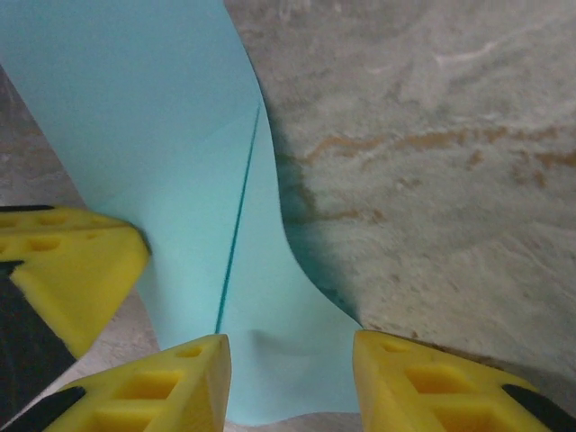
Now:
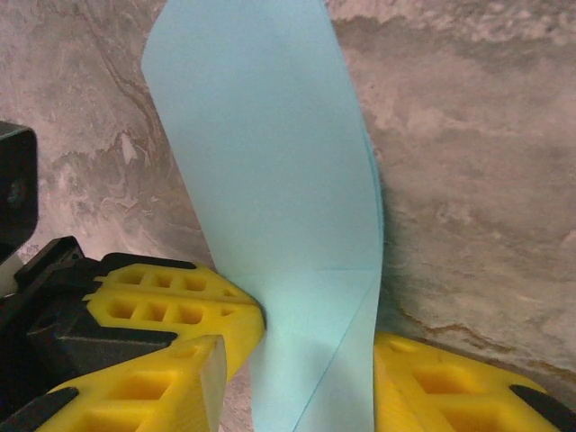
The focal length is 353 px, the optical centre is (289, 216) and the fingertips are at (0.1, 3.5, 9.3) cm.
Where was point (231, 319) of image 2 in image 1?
[99, 240]
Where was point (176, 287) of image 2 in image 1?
[25, 225]
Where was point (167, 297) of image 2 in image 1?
[12, 234]
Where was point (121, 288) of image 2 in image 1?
out of view
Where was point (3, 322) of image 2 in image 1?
out of view
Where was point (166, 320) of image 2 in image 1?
[10, 251]
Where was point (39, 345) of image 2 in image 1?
out of view
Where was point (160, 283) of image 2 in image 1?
[3, 224]
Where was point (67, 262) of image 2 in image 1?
out of view
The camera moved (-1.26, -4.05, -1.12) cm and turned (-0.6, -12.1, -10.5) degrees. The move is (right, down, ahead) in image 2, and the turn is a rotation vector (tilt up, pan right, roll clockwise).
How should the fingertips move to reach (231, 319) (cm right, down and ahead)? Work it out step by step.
In image 1: (99, 240)
Lens distortion: small
Without the rotation = (99, 240) rotated by (0.6, 12.1, 10.5) degrees = (185, 209)
Disparity in y = 209 - 319 = -110 px
Pixels from centre = 209 - 216 = -7 px
Depth = (focal length · move down - pixels from centre · move ahead) / disparity = (353 · (-4.05) - (-7) · (-1.12)) / (-110) = (-1429.65 - 7.84) / (-110) = -1437.49 / (-110) = 13.1 cm
Right of the camera = (x - centre x) · depth / focal length = (231 - 289) · 13.1 / 353 = -2.2 cm
Down from the camera = (y - centre y) · depth / focal length = (319 - 216) · 13.1 / 353 = 3.8 cm
From the fingertips = (right, down, depth) - fingertips = (-2.2, 3.8, 13.1) - (0.1, 3.5, 9.3) = (-2.3, 0.3, 3.8) cm
If I closed now, would that point be between the fingertips? no
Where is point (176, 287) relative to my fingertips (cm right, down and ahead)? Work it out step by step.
In image 1: (25, 225)
Lens distortion: small
Without the rotation = (25, 225) rotated by (0.6, 12.1, 10.5) degrees = (129, 184)
Disparity in y = 184 - 287 = -103 px
Pixels from centre = 184 - 216 = -32 px
Depth = (focal length · move down - pixels from centre · move ahead) / disparity = (353 · (-4.05) - (-32) · (-1.12)) / (-103) = (-1429.65 - 35.84) / (-103) = -1465.49 / (-103) = 14.2 cm
Right of the camera = (x - centre x) · depth / focal length = (176 - 289) · 14.2 / 353 = -4.5 cm
Down from the camera = (y - centre y) · depth / focal length = (287 - 216) · 14.2 / 353 = 2.9 cm
From the fingertips = (right, down, depth) - fingertips = (-4.5, 2.9, 14.2) - (0.1, 3.5, 9.3) = (-4.6, -0.6, 4.9) cm
If I closed now, would that point be between the fingertips? no
